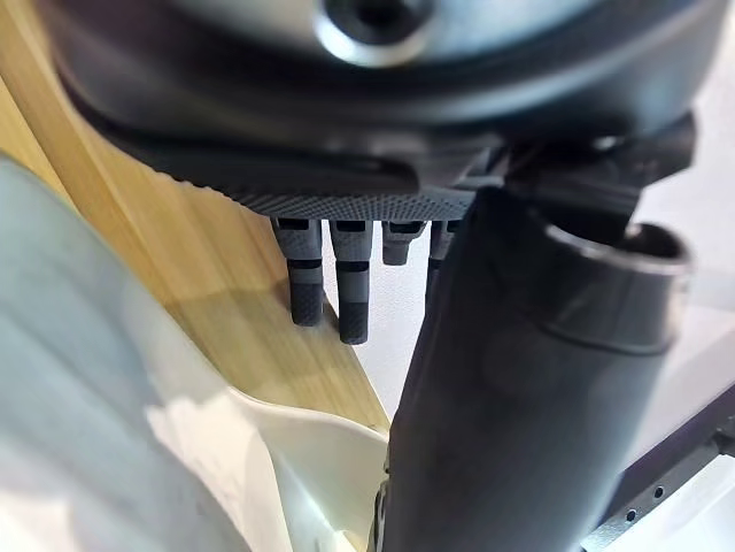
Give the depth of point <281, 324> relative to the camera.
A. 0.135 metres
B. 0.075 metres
A
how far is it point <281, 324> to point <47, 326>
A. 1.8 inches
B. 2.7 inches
B
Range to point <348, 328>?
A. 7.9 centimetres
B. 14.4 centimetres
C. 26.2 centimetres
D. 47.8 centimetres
B
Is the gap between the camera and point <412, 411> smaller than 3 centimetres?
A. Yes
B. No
B
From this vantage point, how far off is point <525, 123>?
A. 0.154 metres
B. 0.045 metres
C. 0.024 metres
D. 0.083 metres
B
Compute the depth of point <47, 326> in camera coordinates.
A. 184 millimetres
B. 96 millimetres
B
